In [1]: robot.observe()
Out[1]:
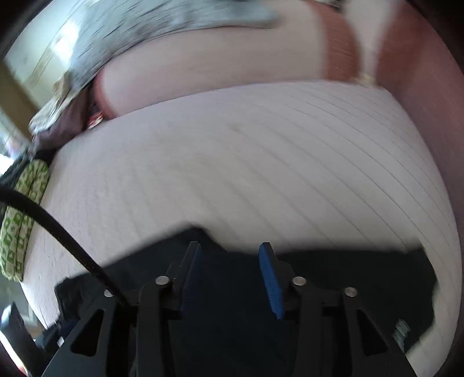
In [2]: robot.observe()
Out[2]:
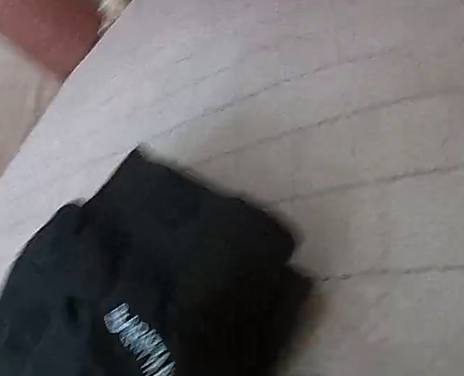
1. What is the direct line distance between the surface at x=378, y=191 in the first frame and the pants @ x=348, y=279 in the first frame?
Roughly 12.8 cm
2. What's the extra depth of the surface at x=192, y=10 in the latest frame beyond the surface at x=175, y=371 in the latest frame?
Roughly 27.0 cm
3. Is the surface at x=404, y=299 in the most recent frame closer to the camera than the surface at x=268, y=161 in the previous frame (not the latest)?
Yes
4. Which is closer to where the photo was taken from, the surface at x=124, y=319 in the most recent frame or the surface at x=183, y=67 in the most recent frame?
The surface at x=124, y=319 in the most recent frame
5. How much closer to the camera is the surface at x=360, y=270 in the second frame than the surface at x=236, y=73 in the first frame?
20.1 cm
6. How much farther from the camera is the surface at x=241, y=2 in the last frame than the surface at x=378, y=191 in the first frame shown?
16.9 cm
